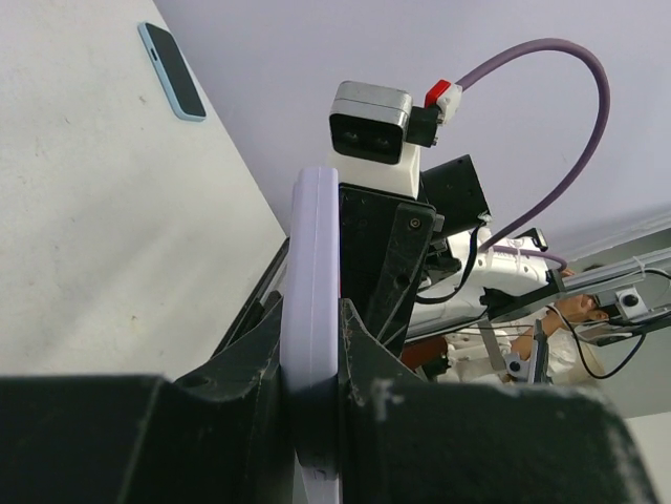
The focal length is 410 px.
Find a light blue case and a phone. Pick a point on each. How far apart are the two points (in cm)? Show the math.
Light blue case: at (145, 36), depth ~ 61.3 cm
Phone: at (173, 74), depth ~ 63.8 cm
Difference across the image ~ 5.7 cm
Depth difference = 63.8 - 61.3 = 2.5 cm
Distance = sqrt(difference across the image**2 + depth difference**2) = sqrt(5.7**2 + 2.5**2) = 6.2 cm
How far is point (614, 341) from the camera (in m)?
0.656
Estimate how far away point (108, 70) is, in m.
0.523
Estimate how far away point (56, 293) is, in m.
0.366
